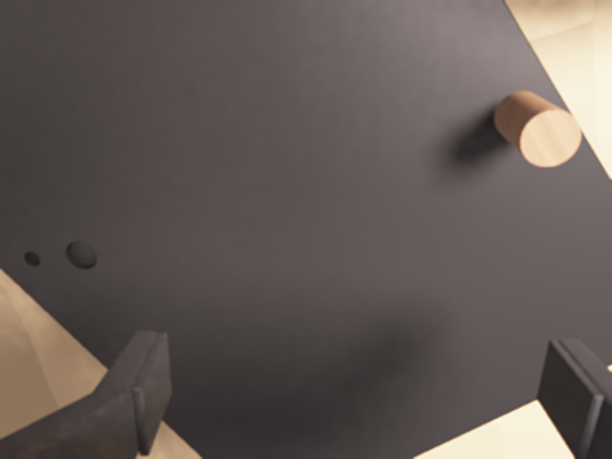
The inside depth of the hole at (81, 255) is 0.4 centimeters.
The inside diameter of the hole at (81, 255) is 1.1 centimeters.
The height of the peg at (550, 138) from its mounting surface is 2.7 centimeters.
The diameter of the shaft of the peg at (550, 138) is 1.4 centimeters.
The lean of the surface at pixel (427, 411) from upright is 90°.
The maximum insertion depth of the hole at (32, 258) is 0.4 centimeters.
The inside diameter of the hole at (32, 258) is 0.6 centimeters.
